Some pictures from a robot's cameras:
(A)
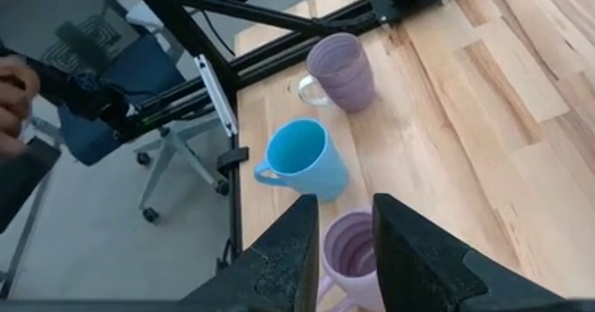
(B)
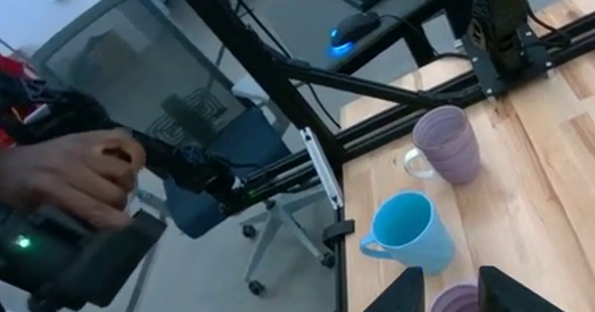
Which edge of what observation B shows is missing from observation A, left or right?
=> Left
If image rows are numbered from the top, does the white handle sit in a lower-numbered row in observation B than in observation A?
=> No
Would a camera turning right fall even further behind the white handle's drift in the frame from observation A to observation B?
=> No
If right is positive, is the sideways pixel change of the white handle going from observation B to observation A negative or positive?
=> Negative
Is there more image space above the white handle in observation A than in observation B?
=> No
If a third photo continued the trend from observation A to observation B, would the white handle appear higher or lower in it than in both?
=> Lower
